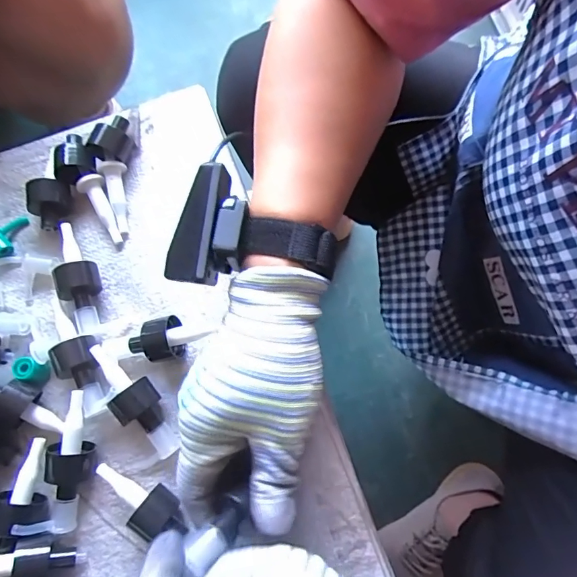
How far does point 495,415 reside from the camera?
1.121 feet

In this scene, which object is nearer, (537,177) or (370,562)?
(537,177)

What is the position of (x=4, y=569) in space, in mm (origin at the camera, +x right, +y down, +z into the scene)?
(-171, 169, 263)

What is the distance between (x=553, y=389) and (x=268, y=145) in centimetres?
27.0

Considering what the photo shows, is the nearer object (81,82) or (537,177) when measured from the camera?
(537,177)

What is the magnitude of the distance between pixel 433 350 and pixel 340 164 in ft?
0.711

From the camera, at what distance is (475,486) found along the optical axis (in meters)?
0.600

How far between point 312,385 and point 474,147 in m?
0.234

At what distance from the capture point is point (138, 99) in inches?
33.56

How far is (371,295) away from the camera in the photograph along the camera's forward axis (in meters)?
0.736

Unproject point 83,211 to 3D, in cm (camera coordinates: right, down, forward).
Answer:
(-16.7, -6.3, 35.4)

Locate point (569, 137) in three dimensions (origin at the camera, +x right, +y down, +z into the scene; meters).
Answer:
(0.114, -0.061, 0.177)

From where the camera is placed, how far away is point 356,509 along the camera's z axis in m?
0.293

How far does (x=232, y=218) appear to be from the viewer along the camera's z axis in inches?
9.69

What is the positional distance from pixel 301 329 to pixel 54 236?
0.231 meters

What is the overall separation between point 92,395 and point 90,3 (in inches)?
13.71

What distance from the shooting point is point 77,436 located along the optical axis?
0.286m

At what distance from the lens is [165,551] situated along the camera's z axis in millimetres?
203

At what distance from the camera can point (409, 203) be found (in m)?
0.396

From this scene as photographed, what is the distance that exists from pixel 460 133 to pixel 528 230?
178 mm

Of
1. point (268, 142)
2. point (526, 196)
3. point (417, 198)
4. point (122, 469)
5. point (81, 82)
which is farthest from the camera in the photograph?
point (81, 82)

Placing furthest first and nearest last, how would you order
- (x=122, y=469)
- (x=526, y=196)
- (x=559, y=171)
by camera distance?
(x=122, y=469) → (x=526, y=196) → (x=559, y=171)

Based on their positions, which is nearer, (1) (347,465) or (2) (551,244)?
(2) (551,244)
